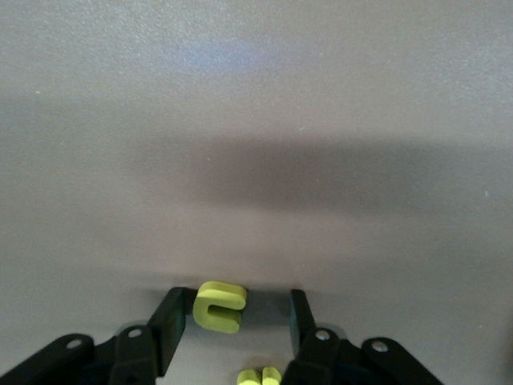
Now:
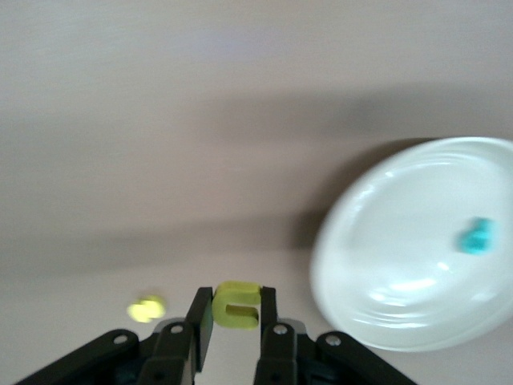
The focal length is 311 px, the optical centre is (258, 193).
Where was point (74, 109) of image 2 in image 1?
[268, 40]
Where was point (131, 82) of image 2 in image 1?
[380, 12]
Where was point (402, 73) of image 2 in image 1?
out of view
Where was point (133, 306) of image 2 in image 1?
[245, 383]
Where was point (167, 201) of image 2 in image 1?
[358, 225]
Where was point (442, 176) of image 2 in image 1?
out of view
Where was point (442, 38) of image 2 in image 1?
out of view
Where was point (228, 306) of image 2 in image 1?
moved
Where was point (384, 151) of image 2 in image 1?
out of view
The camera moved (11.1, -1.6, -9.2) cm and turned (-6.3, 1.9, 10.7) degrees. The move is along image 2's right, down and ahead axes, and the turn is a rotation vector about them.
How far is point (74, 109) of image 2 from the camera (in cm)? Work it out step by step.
In image 1: (268, 40)
Lens distortion: small
With the camera's turn undone = (268, 40) rotated by (6.3, -1.9, -10.7) degrees = (224, -3)
Disparity in x = 224 - 74 = 150 px
Pixels from centre = 224 - 258 = -34 px
Depth = (focal length · move right - pixels from centre · move ahead) / disparity = (311 · 11.1 - (-34) · (-9.2)) / 150 = (3452.1 - 312.8) / 150 = 3139.3 / 150 = 20.9 cm
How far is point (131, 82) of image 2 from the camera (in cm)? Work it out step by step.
In image 1: (380, 12)
Lens distortion: small
With the camera's turn undone = (380, 12) rotated by (6.3, -1.9, -10.7) degrees = (336, -55)
Disparity in x = 336 - 131 = 205 px
Pixels from centre = 336 - 258 = 78 px
Depth = (focal length · move right - pixels from centre · move ahead) / disparity = (311 · 11.1 - 78 · (-9.2)) / 205 = (3452.1 - (-717.6)) / 205 = 4169.7 / 205 = 20.3 cm
